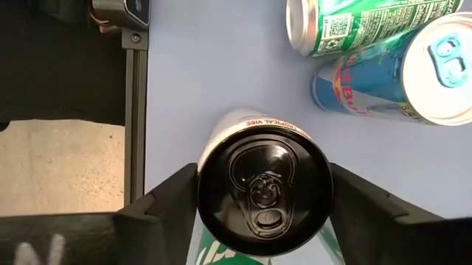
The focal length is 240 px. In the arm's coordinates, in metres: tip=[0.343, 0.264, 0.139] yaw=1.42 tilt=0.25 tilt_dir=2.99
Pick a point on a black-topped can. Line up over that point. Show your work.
Black-topped can: pixel (263, 193)
Going straight down, the gripper lands at: (260, 174)
Gap right in the image ≈ -0.001 m
Gap up in the image ≈ -0.003 m
Image right, in the arm's axes = (cos(yaw), sin(yaw)) = (cos(1.42), sin(1.42)) = (0.150, 0.989)
Image up, in the arm's axes = (-sin(yaw), cos(yaw)) = (-0.989, 0.150)
Move = gap right × image right + gap up × image up = -0.001 × (0.150, 0.989) + (-0.003) × (-0.989, 0.150) = (0.003, -0.001) m
Target = tip + move = (0.343, 0.264) + (0.003, -0.001) = (0.346, 0.263) m
Length of the move = √(0.003² + (-0.001)²) = 0.003 m
Lined up to begin with (within 0.02 m)? 0.003 < 0.02, so yes
